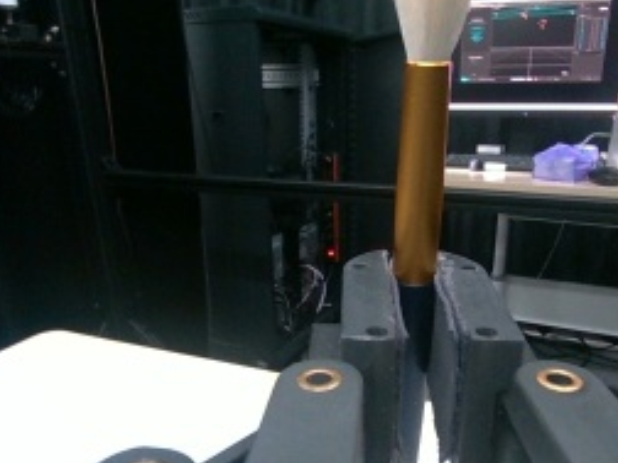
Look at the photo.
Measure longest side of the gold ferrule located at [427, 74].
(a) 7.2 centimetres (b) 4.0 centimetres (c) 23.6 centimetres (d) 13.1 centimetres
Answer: b
